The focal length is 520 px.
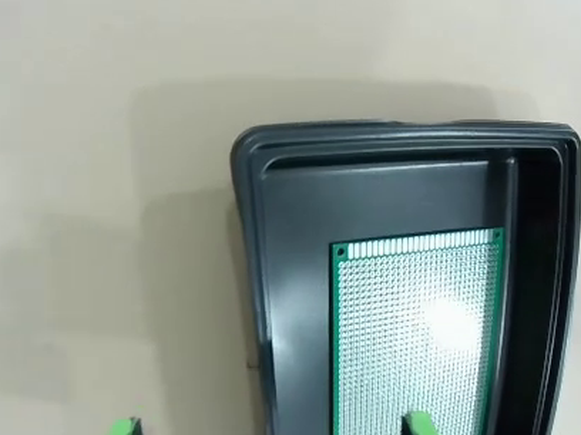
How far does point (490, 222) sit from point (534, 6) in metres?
0.101

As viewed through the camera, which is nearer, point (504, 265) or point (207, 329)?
point (207, 329)

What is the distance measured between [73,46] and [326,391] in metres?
0.157

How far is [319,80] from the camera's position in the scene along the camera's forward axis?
174 millimetres

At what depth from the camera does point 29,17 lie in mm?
139

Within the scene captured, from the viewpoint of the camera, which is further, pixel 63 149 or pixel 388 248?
pixel 388 248

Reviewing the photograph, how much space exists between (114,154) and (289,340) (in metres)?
0.091

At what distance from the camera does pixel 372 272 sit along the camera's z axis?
0.193 m

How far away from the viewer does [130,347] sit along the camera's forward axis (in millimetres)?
168

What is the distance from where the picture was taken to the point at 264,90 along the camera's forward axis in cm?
16.9

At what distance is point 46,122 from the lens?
0.147 m

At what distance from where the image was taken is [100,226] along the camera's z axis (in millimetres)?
158

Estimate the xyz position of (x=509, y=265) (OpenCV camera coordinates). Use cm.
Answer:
(9.7, 1.9, 21.4)

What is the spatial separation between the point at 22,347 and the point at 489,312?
0.191 m

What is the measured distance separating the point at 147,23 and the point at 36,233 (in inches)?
2.99

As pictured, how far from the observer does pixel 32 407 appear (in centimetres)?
15.9

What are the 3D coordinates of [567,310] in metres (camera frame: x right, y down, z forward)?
(0.116, 0.036, 0.192)

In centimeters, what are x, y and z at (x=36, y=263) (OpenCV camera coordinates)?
(-8.2, 1.4, 15.3)

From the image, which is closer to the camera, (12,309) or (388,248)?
(12,309)

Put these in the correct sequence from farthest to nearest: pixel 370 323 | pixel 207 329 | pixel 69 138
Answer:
pixel 370 323, pixel 207 329, pixel 69 138

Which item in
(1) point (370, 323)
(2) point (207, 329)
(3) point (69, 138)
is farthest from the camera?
(1) point (370, 323)

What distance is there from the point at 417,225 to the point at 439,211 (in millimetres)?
11

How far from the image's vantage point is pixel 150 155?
0.160 metres
